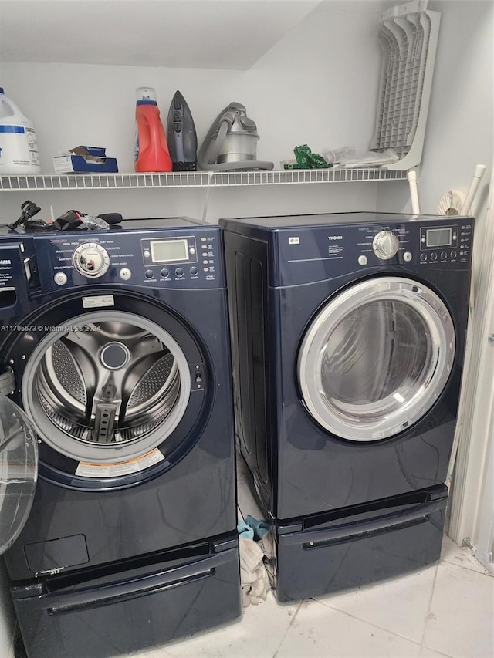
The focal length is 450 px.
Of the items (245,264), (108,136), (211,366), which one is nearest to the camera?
(211,366)

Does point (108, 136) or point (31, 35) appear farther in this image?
point (108, 136)

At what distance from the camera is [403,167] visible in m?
1.92

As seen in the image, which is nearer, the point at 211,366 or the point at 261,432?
the point at 211,366

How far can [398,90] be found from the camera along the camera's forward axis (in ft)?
6.57

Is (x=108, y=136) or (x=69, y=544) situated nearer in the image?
(x=69, y=544)

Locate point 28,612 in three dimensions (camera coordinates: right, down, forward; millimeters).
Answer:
(-658, 858, 1358)

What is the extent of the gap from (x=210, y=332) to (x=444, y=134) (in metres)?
1.31

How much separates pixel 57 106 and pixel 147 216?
55 cm

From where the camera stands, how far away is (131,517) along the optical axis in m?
1.38

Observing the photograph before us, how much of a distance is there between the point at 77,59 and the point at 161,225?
2.98ft

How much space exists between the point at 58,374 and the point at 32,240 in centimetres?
49

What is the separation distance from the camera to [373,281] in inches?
53.7

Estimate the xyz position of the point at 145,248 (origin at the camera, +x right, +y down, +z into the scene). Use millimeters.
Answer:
(-267, -211, 1183)

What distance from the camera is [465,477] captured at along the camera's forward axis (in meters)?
1.81

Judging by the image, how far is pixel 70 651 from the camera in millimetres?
1437

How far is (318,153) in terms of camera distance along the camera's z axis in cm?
215

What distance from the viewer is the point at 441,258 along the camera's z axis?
143cm

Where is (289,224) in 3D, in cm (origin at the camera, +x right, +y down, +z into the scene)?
(13, -32, 139)

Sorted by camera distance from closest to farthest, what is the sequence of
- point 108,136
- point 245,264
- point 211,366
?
point 211,366 < point 245,264 < point 108,136

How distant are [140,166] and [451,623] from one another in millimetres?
2022

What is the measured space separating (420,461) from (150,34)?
5.83ft

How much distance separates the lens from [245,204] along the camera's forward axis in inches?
84.7
